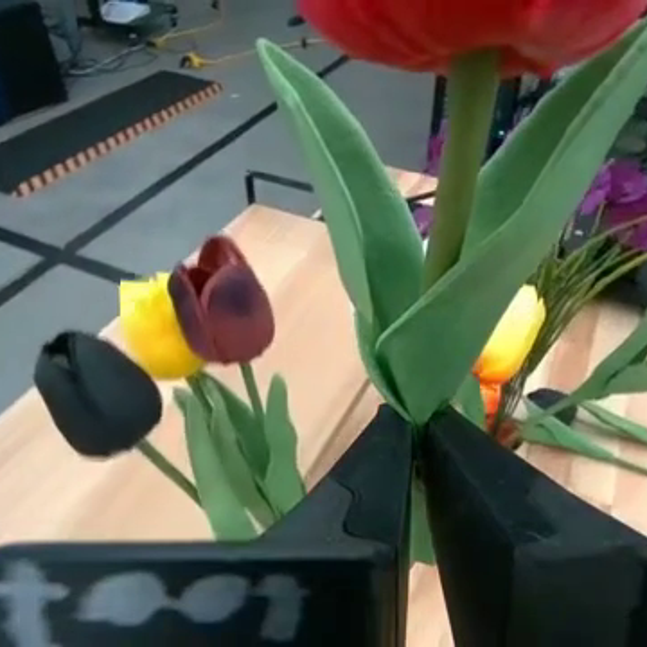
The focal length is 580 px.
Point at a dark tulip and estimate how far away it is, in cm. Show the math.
Location: (99, 392)
Edge pixels: (45, 346), (140, 441)
Size in pixels = √((140 − 45)² + (441 − 346)²) = 134 px
Real size ≈ 4.4 cm
Distance = focal length × real size / size in pixels = 580 × 4.4 / 134 = 19.0 cm
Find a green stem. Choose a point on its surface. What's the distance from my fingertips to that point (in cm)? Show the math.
Where the fingertips would meet: at (422, 430), depth ≈ 11.0 cm
Green stem: at (475, 79), depth ≈ 8.1 cm
Ahead = object depth − fingertip depth = 8.1 − 11.0 = -2.9 cm
Right of the fingertips ≈ 0.5 cm
Down from the fingertips ≈ -5.4 cm
Total distance = √(ahead² + right² + down²) = √((-2.9)² + 0.5² + (-5.4)²) = 6.1 cm
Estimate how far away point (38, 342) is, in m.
1.807
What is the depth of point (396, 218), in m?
0.108
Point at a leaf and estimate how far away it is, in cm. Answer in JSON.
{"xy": [374, 236], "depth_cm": 10.8}
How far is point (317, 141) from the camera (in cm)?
10.4
